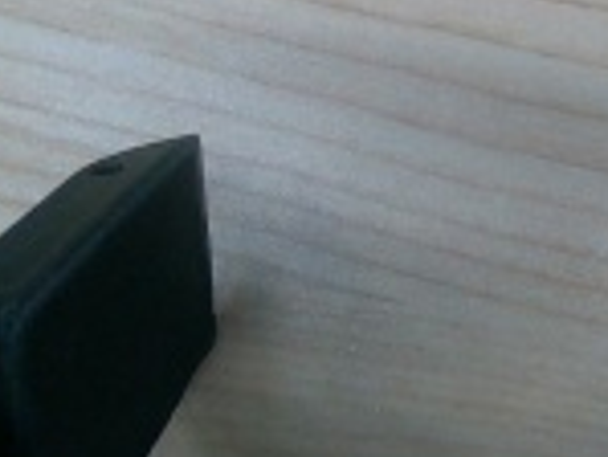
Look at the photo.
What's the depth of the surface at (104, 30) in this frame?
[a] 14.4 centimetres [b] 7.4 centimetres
[a] 14.4 centimetres
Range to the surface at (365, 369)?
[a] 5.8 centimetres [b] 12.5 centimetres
[b] 12.5 centimetres
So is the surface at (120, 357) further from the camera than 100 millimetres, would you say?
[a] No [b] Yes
[a] No
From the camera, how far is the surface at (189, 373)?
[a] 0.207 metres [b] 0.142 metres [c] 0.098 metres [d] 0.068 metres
[c] 0.098 metres
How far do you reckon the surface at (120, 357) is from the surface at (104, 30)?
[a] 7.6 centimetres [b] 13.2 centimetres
[a] 7.6 centimetres
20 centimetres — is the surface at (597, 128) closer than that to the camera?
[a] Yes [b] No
[a] Yes
